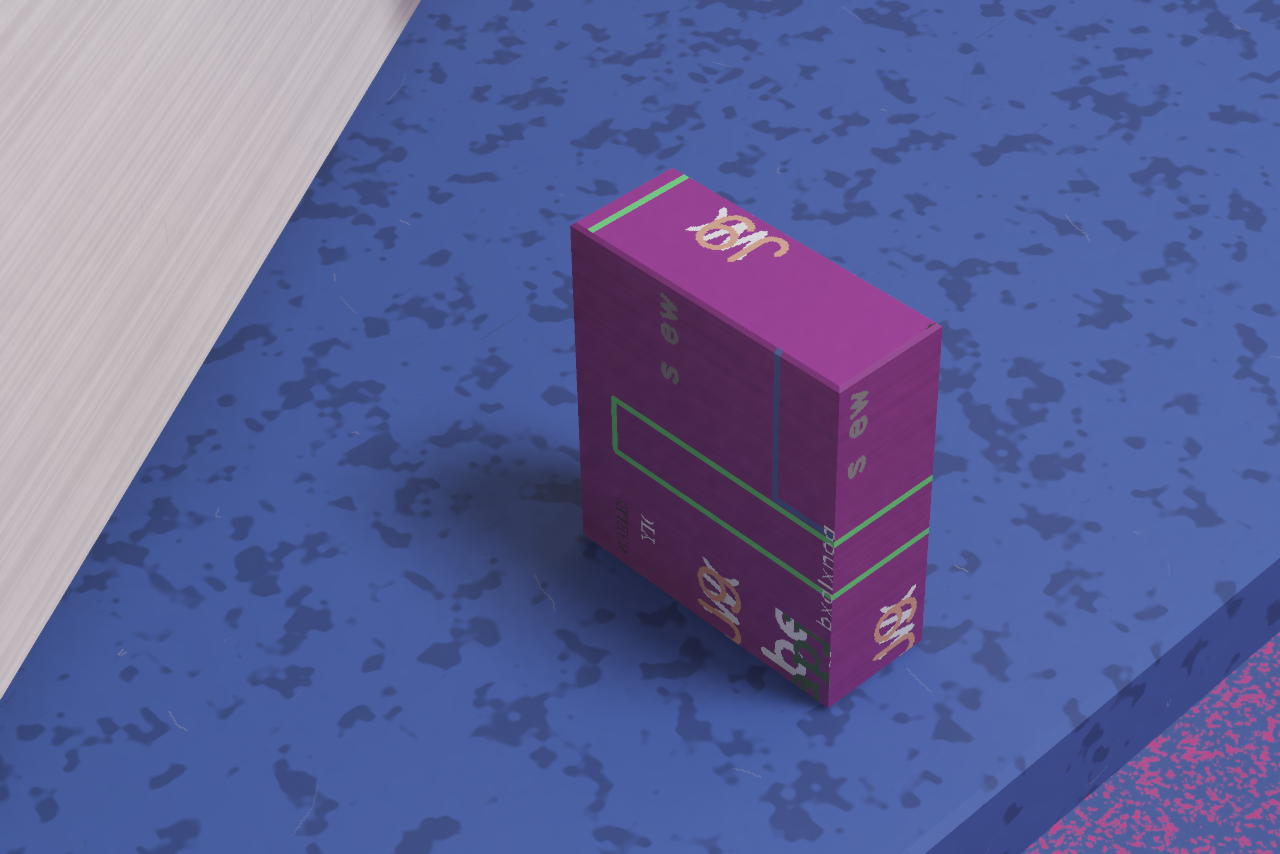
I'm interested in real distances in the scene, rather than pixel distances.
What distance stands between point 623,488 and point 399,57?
0.671 feet

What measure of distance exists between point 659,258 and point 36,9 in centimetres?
18.4

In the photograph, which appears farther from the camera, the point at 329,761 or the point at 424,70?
the point at 424,70

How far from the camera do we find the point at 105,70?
382 mm

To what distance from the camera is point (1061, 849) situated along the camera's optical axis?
1598 mm

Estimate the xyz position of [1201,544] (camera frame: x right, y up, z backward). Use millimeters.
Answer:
(116, -24, -579)

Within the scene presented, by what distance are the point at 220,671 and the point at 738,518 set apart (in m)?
0.11

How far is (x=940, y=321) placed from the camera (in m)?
0.64

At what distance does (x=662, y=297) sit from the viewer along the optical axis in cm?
52.0

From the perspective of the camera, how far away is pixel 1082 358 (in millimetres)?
626

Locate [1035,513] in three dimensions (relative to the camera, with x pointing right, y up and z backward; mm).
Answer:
(83, -18, -587)

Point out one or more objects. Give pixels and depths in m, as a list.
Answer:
- box [755, 431]: 0.517 m

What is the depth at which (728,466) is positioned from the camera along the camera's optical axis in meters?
0.53

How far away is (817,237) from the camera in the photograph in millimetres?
662

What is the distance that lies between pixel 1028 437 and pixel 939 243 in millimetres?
72

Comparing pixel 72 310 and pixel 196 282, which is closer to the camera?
pixel 72 310

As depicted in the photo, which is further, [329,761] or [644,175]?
[644,175]

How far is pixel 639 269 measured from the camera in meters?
0.52
